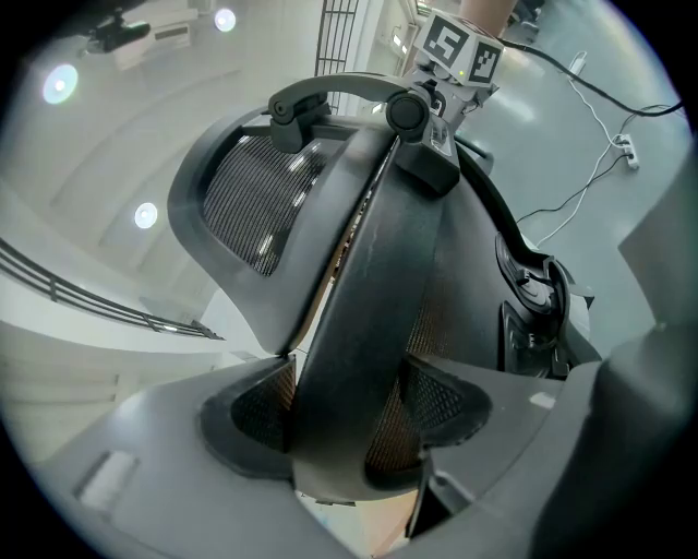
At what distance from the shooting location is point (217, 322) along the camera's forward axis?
2.973 metres

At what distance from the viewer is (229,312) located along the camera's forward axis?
10.166ft

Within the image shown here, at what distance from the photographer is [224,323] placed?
2.990 m
